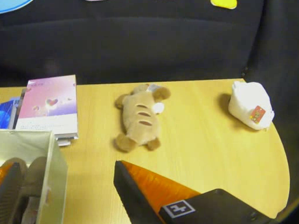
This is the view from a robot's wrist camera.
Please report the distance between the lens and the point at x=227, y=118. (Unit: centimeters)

64.1

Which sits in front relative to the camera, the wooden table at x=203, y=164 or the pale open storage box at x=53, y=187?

pale open storage box

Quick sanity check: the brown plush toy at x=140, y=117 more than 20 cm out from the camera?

yes

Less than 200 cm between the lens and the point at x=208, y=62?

yes

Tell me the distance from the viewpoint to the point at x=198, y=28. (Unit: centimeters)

71.2

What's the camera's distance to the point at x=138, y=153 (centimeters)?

50.8

